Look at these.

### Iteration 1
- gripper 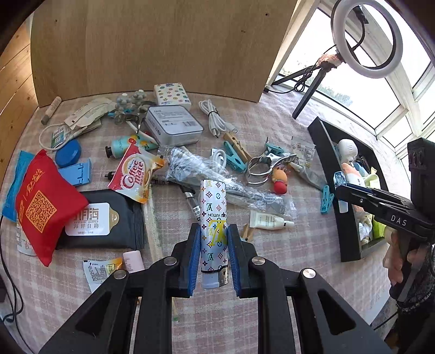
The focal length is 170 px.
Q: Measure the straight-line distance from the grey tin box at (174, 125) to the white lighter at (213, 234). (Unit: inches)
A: roughly 6.1 inches

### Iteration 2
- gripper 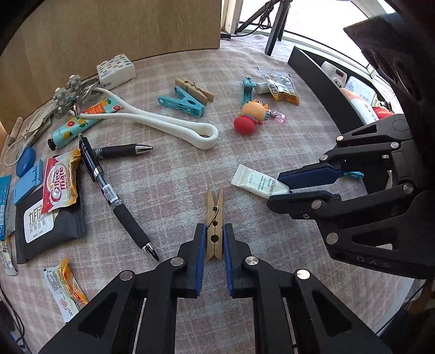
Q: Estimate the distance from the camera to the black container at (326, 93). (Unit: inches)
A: Maybe 7.6 inches.
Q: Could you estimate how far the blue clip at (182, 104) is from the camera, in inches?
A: The camera is 6.3 inches from the blue clip at (182, 104).

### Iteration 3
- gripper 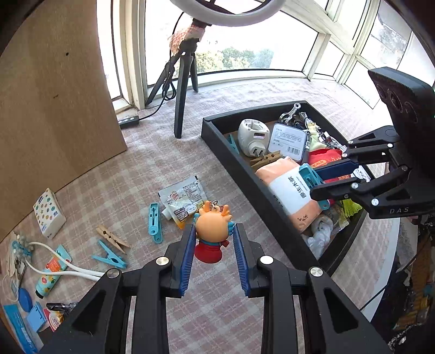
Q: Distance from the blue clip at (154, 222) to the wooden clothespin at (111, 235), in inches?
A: They're about 2.7 inches apart.

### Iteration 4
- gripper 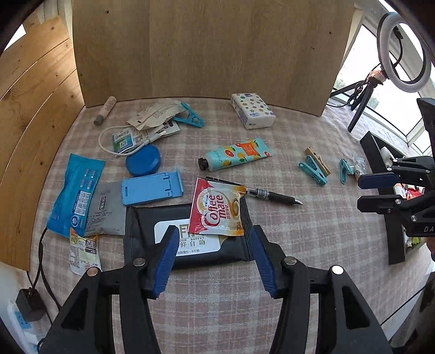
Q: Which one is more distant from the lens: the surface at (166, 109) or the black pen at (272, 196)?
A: The surface at (166, 109) is more distant.
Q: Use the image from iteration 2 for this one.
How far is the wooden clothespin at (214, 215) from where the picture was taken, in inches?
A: The camera is 4.8 inches from the wooden clothespin at (214, 215).
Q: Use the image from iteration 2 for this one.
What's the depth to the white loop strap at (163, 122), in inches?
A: I'd estimate 5.8 inches.
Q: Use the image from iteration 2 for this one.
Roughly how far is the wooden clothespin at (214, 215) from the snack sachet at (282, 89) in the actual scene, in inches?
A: Somewhere around 7.2 inches.
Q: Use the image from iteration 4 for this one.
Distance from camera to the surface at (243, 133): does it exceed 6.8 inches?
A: Yes.
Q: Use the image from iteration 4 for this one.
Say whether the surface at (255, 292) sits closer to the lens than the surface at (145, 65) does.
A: Yes.
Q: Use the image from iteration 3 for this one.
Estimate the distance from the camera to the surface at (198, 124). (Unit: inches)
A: Looks like 13.1 inches.
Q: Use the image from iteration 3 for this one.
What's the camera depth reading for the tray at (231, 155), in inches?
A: 9.7 inches from the camera.
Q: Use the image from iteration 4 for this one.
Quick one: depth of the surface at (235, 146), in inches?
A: Depth: 9.0 inches.
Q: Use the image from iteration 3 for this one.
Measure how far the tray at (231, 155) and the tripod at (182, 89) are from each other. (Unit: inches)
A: Straight line: 5.9 inches.
